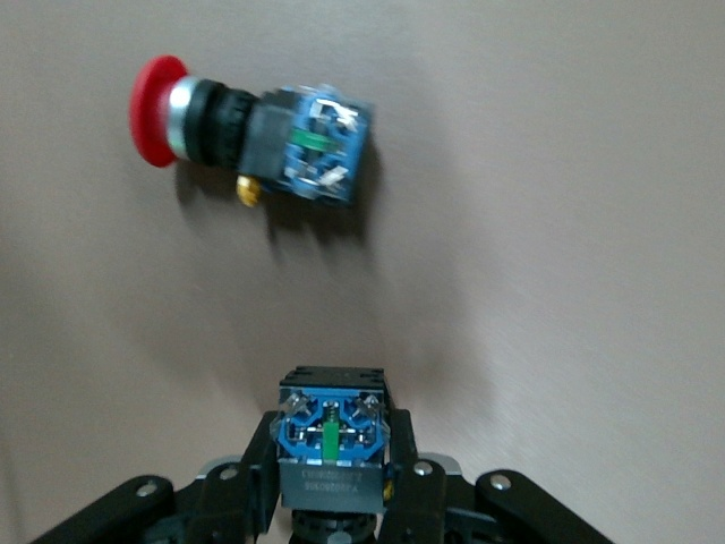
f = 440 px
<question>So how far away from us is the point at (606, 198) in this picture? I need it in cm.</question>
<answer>16.1</answer>
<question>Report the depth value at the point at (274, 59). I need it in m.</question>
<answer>0.169</answer>
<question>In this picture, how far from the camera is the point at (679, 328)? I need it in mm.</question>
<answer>159</answer>
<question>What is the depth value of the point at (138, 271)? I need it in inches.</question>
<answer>6.8</answer>
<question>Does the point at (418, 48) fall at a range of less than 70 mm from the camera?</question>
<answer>No</answer>
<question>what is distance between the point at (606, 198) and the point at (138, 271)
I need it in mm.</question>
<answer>181</answer>
